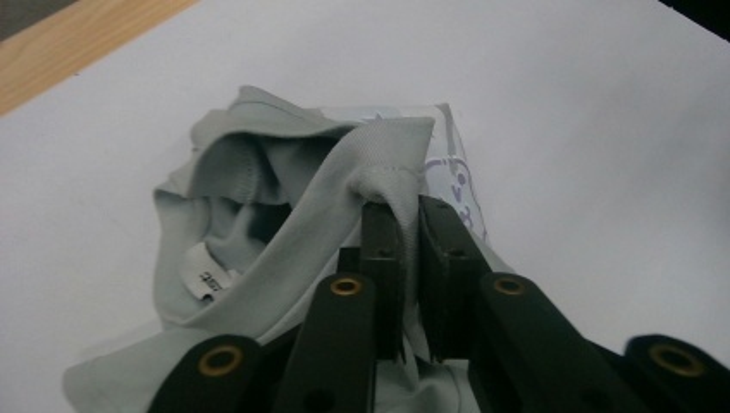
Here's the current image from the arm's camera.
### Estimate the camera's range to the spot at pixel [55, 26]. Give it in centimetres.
about 32.6 cm

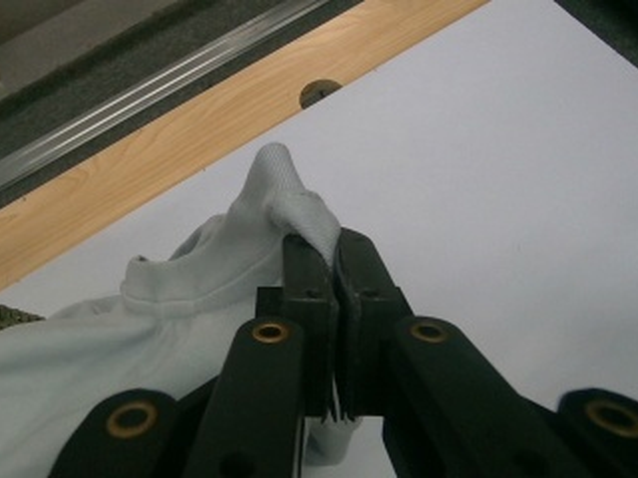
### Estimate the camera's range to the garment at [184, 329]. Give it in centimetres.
about 14.6 cm

